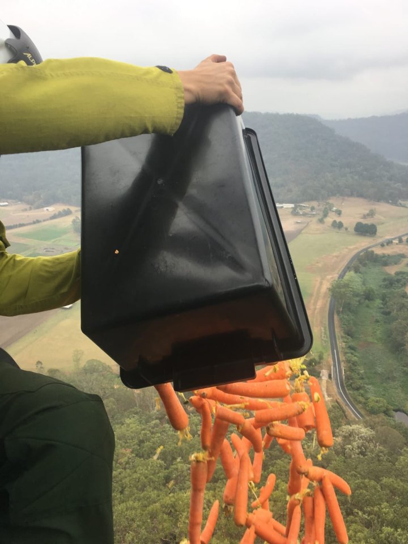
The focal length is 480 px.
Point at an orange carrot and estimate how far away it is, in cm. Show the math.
Location: (234, 399)
Edges: (195, 391), (272, 407)
Size in the image = sqrt((272 - 195)^2 + (407 - 391)^2) = 79 px
Actual size: about 15.7 cm
Distance = focal length * actual size / size in the image = 480 * 15.7 / 79 = 95.4 cm
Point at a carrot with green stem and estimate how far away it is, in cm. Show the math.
Location: (242, 491)
Edges: (239, 525), (245, 451)
Size in the image = sqrt((245 - 239)^2 + (525 - 451)^2) = 74 px
Actual size: about 18.4 cm
Distance = focal length * actual size / size in the image = 480 * 18.4 / 74 = 119.4 cm
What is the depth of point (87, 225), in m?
0.579
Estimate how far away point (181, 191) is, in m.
0.555
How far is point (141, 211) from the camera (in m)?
0.554
